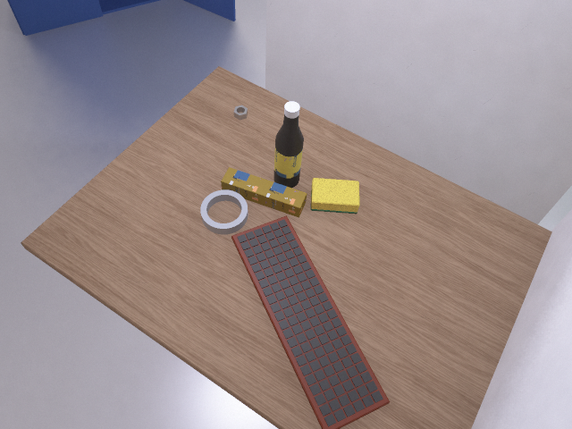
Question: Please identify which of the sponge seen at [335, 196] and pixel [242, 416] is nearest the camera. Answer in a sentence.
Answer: From the camera's viewpoint, the closer of the sponge seen at [335, 196] and pixel [242, 416] is the sponge seen at [335, 196].

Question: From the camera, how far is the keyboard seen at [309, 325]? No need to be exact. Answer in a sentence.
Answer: From the viewpoint of this photo, the keyboard seen at [309, 325] is 96 cm away.

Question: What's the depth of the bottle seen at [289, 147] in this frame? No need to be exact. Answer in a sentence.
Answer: The distance between the lens and the bottle seen at [289, 147] is 104 cm.

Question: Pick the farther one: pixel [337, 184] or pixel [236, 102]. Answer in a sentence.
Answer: In terms of distance to the camera, between pixel [337, 184] and pixel [236, 102] the larger belongs to pixel [236, 102].

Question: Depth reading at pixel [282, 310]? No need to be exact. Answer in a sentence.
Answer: The distance from the camera to pixel [282, 310] is 98 cm.

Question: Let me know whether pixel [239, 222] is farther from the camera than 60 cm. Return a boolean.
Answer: True

